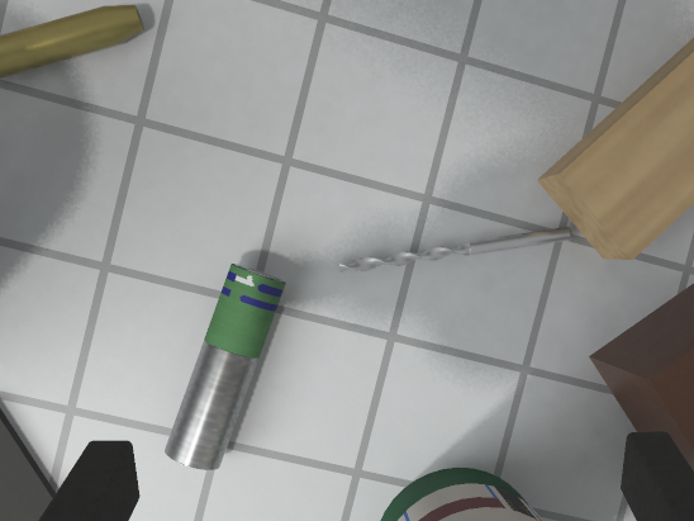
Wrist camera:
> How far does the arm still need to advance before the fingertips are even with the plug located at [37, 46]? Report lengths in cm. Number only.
8.8
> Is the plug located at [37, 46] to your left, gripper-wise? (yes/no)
yes
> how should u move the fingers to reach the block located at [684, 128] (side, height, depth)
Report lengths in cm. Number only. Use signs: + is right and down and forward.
[7.6, -4.0, 8.6]
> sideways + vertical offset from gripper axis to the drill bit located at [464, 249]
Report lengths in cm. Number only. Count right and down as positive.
[2.2, -0.8]
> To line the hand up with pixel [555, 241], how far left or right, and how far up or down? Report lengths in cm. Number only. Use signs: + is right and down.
[4.7, -0.9]
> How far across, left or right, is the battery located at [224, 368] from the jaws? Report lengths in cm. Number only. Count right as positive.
-3.8
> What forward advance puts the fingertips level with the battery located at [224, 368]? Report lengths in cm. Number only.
6.5
